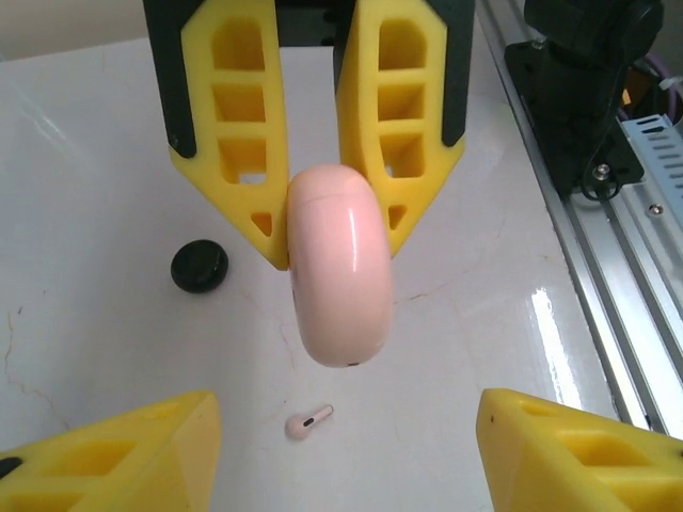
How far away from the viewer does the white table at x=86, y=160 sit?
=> 471 mm
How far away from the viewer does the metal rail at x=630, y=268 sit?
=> 320 mm
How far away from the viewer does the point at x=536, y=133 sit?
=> 392 mm
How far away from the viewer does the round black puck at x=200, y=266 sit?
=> 353 mm
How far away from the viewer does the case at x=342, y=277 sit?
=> 82 mm
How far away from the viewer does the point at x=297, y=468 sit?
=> 282 mm
